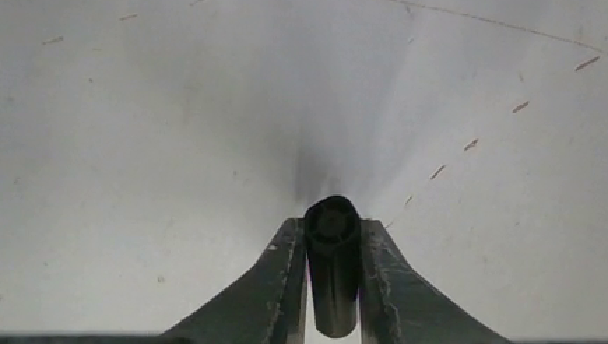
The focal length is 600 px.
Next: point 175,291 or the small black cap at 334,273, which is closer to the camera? the small black cap at 334,273
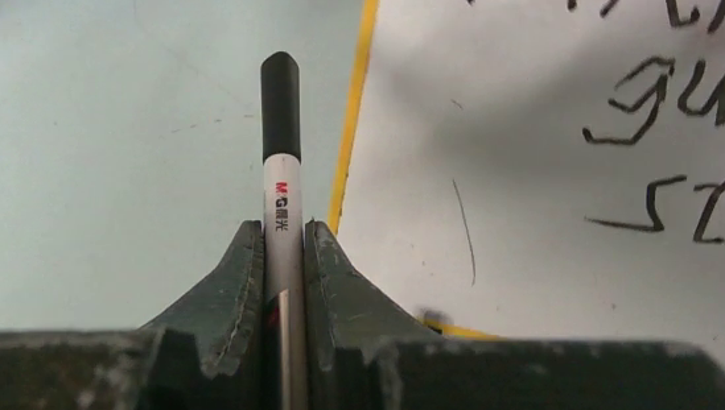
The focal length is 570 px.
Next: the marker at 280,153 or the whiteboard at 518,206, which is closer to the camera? the marker
